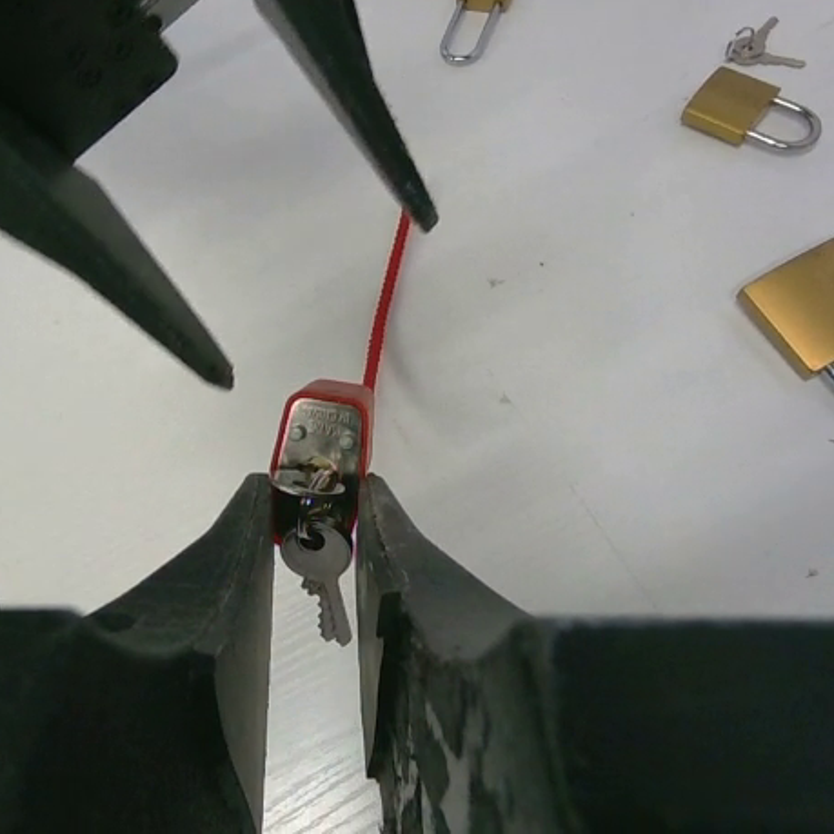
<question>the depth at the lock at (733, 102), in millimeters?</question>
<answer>342 millimeters from the camera.</answer>
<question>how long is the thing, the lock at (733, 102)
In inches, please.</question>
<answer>Looks like 2.3 inches.</answer>
